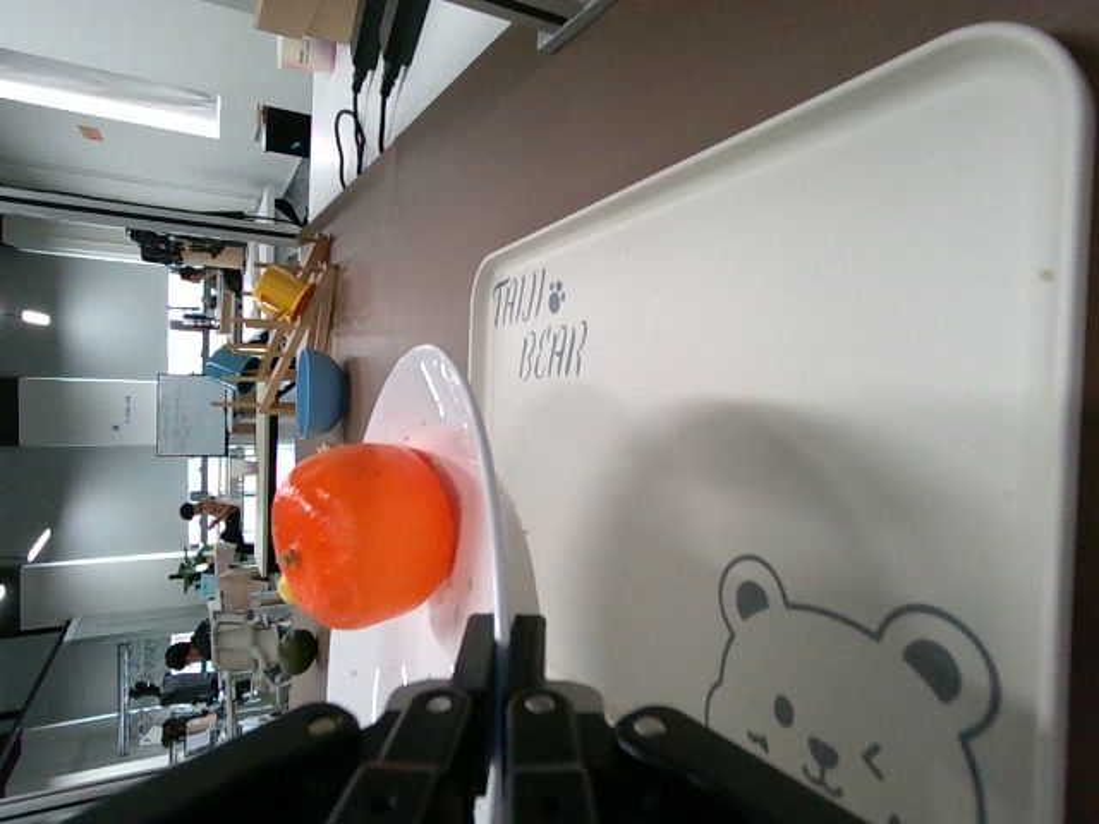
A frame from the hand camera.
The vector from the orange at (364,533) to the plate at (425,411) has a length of 5.1 cm.
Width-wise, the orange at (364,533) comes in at 6.6 cm.
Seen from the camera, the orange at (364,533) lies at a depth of 23.0 cm.
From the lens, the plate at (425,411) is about 25.3 cm away.
